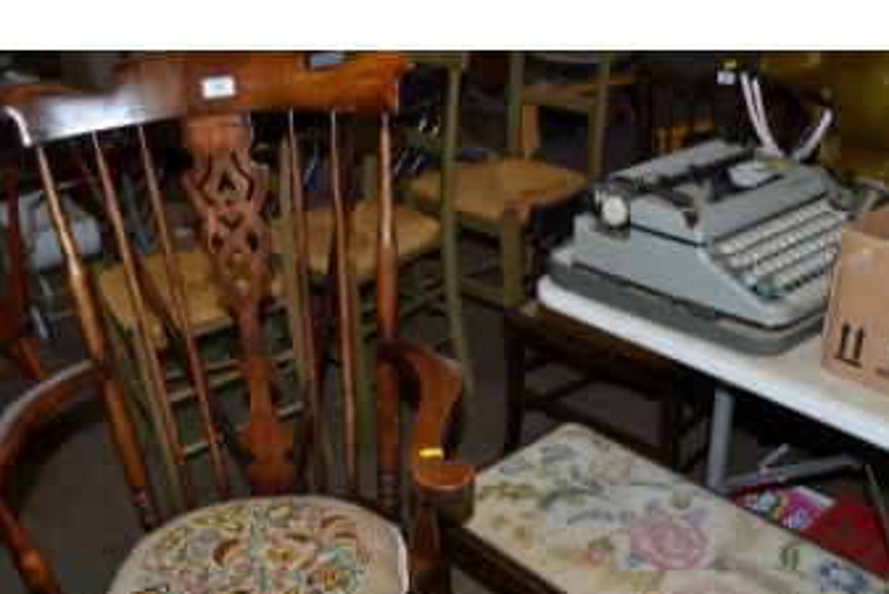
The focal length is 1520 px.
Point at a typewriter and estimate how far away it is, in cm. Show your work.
Pixel: (710, 246)
Edge pixels: (557, 249), (834, 252)
Size in pixels = √((834 − 557)² + (252 − 249)²) = 277 px
Physical size ≈ 37.7 cm
Distance = focal length × physical size / size in pixels = 1520 × 37.7 / 277 = 206.9 cm
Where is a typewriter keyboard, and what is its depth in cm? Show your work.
Pixel: (784, 252)
Edge pixels: (729, 270), (845, 220)
Size in pixels = √((845 − 729)² + (270 − 220)²) = 126 px
Physical size ≈ 17.2 cm
Distance = focal length × physical size / size in pixels = 1520 × 17.2 / 126 = 207.5 cm
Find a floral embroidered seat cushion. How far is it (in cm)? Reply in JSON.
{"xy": [705, 584], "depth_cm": 202.4}
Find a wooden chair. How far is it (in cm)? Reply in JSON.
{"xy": [273, 545], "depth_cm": 211.5}
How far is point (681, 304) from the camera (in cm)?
204.3
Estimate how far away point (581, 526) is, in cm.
213.9
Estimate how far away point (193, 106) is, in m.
2.101
